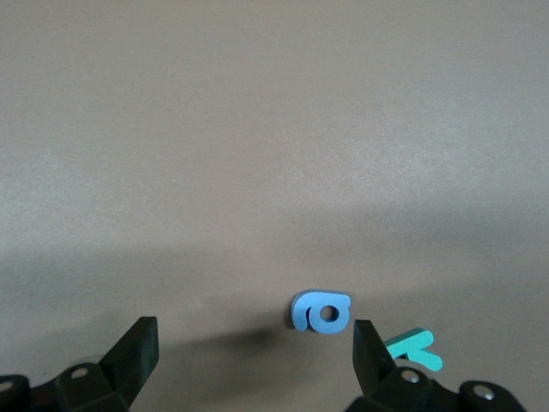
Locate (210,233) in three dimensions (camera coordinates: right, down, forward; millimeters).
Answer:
(-39, 14, 194)

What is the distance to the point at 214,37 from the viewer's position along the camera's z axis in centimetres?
19.8

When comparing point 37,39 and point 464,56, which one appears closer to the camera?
point 37,39

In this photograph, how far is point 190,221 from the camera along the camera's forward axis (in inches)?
7.58

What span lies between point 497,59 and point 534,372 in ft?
0.668

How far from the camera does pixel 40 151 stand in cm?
18.5

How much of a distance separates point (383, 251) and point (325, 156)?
0.068 m

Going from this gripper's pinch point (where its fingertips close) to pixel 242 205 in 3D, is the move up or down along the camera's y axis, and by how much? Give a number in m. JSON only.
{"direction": "up", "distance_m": 0.065}

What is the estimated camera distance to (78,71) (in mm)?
189

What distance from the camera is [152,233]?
0.190 meters

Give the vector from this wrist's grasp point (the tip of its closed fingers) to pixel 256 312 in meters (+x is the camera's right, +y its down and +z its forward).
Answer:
(-0.002, -0.002, 0.030)

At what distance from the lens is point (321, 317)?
19.7 centimetres

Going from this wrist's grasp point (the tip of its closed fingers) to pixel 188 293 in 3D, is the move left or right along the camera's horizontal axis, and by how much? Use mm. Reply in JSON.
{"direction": "left", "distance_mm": 41}

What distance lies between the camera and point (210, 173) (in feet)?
0.639

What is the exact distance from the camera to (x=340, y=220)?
0.663ft

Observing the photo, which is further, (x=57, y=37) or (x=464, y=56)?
(x=464, y=56)

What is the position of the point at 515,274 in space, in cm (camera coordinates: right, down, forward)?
(15.4, 4.2, 21.3)

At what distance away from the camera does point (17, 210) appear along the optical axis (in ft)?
0.601

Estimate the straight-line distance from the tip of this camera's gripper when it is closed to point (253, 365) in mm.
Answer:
41

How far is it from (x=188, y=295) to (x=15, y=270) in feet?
0.312

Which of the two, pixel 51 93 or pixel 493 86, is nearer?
pixel 51 93

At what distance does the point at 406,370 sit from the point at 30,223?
20.0 cm

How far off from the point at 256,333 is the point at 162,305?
56mm

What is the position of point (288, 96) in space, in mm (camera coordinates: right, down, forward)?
(7, -69, 201)

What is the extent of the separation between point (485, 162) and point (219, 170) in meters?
0.171
